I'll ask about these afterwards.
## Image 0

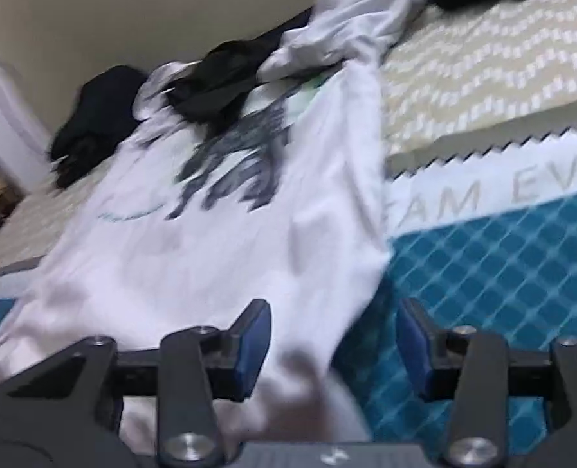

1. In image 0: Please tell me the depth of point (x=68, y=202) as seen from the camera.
0.587 metres
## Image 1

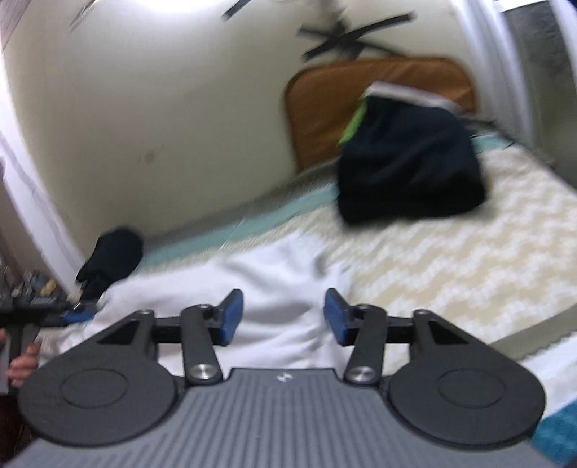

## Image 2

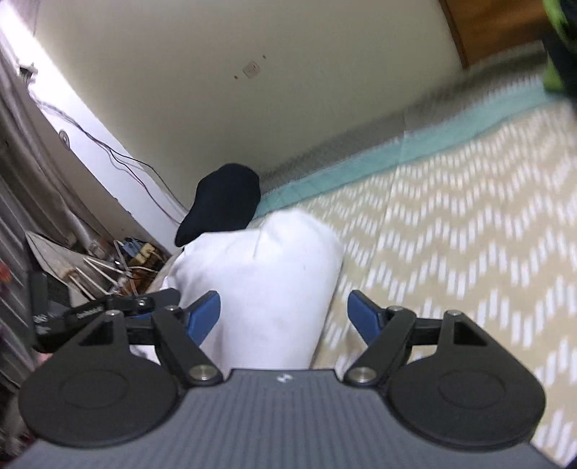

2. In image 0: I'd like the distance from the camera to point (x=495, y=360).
0.081 metres
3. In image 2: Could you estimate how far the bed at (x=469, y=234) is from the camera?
0.153 metres
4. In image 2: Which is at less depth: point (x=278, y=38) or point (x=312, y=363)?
point (x=312, y=363)
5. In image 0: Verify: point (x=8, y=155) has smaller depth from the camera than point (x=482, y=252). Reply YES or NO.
NO
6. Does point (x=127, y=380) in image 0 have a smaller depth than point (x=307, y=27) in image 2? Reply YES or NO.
YES
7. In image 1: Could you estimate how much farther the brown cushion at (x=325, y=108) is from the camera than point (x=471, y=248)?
0.247 metres
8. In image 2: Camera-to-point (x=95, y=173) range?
0.683 metres
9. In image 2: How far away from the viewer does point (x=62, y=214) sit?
1.088 metres
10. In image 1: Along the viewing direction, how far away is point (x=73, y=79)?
0.473 metres
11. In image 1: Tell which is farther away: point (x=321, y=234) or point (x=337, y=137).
point (x=337, y=137)
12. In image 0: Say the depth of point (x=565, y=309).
0.131 metres
